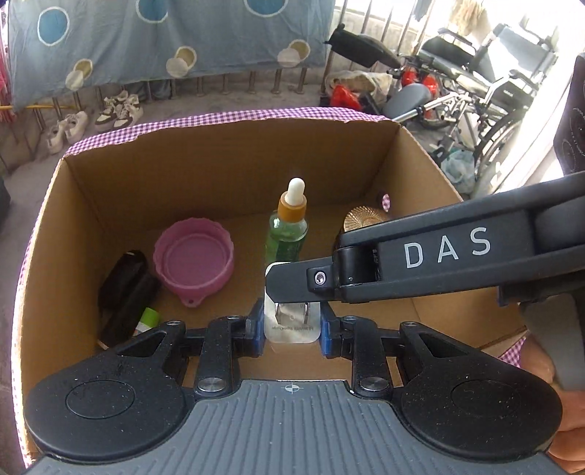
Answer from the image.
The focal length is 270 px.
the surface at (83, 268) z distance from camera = 6.8 inches.
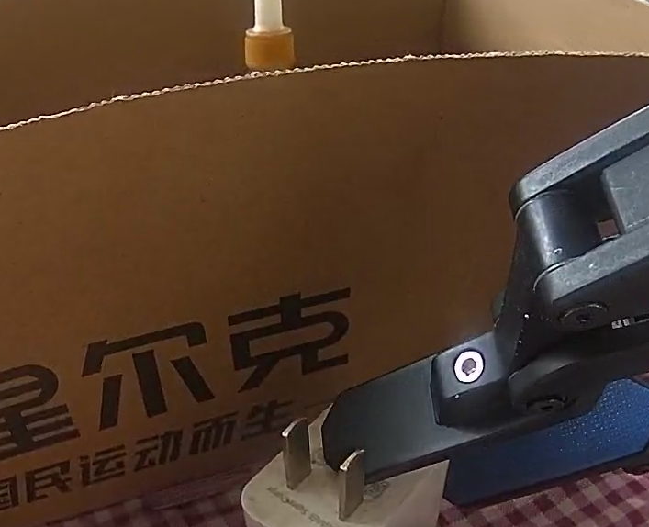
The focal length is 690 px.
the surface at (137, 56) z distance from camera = 10.6 inches.
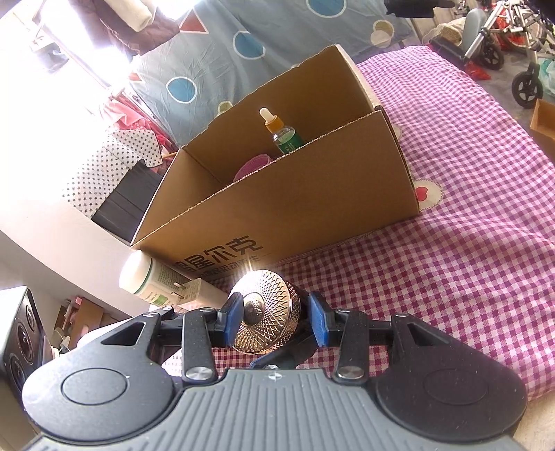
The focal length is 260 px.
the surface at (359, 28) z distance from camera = 39.5 inches.
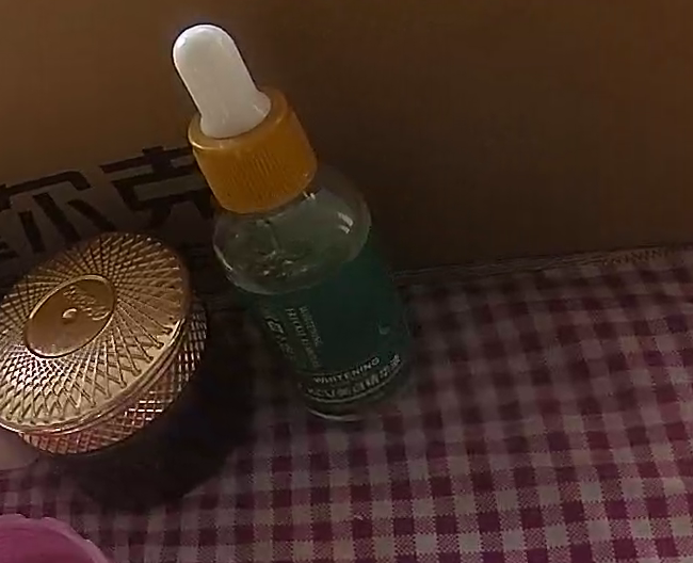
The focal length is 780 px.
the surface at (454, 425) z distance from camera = 6.8 inches.
